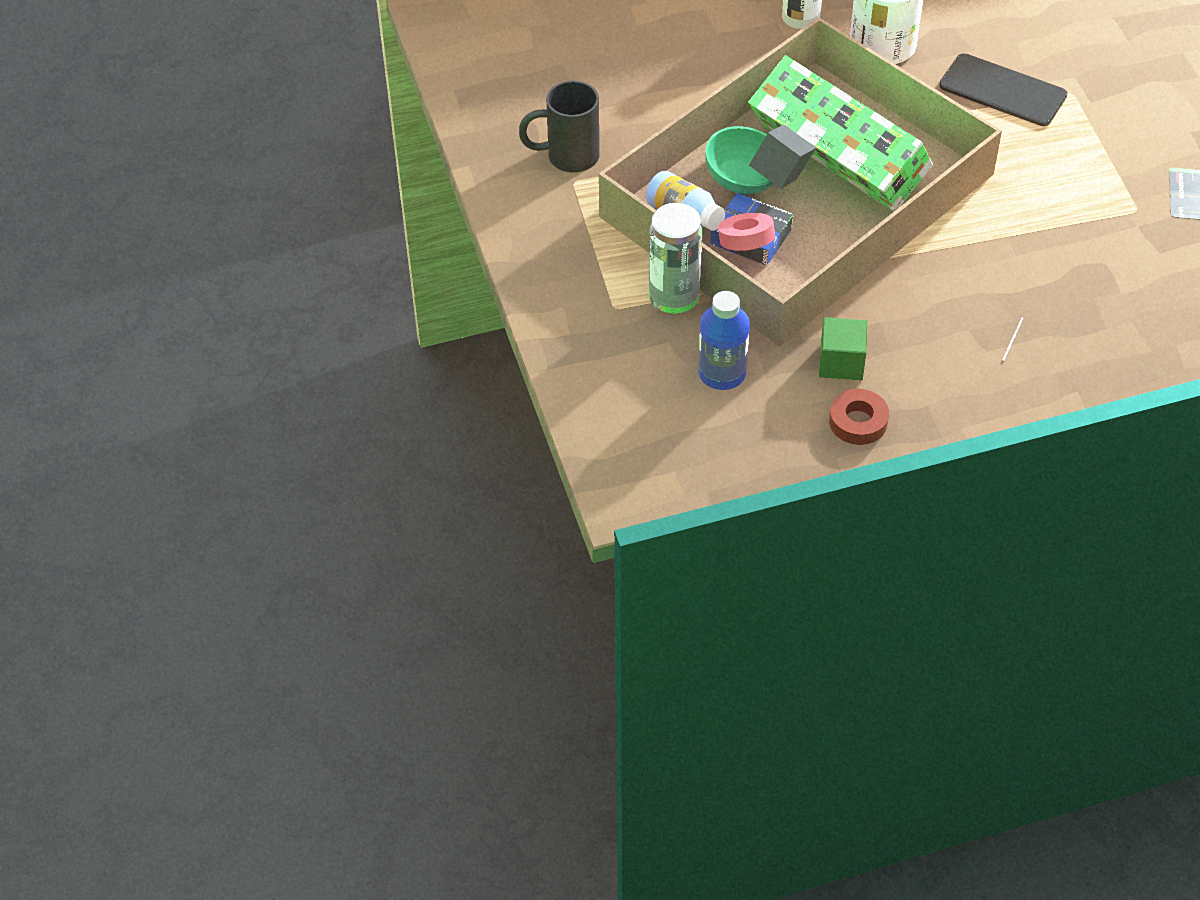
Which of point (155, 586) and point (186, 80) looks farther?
point (186, 80)

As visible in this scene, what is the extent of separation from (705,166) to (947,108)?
12.18 inches

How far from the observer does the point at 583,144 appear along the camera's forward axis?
8.521ft

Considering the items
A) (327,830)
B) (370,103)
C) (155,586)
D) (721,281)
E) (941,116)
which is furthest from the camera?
(370,103)

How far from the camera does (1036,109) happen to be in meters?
2.68

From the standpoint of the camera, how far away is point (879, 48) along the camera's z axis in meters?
2.72

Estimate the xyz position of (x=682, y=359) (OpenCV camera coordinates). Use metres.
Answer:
(0.096, -0.106, 2.441)

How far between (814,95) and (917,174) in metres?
0.16

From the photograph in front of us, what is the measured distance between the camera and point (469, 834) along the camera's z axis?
286.6 cm

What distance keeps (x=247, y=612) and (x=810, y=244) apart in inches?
42.16

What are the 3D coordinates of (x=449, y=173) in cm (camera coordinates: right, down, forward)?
(-19.1, -35.1, 264.9)

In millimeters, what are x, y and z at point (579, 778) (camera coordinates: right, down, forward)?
(-29, 459, 2917)

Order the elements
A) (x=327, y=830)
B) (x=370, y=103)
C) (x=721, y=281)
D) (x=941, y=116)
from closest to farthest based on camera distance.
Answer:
(x=721, y=281) < (x=941, y=116) < (x=327, y=830) < (x=370, y=103)

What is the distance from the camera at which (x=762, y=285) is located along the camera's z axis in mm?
2409

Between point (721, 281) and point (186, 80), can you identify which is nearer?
point (721, 281)

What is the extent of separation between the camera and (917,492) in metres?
2.13

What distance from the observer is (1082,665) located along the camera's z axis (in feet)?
8.35

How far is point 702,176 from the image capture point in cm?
262.0

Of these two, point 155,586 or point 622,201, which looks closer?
point 622,201

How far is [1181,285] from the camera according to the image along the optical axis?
250.3 cm

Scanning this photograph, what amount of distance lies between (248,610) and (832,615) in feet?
3.71

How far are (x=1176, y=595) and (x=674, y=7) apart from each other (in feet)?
3.37

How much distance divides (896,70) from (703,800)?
94.3 cm
